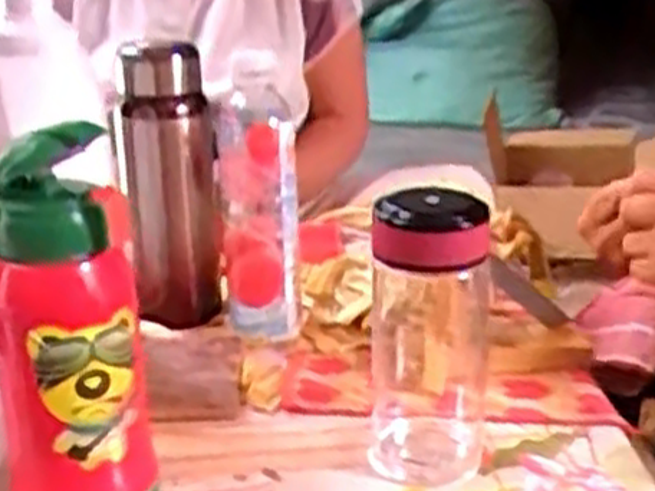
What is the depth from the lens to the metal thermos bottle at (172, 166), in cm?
86.6
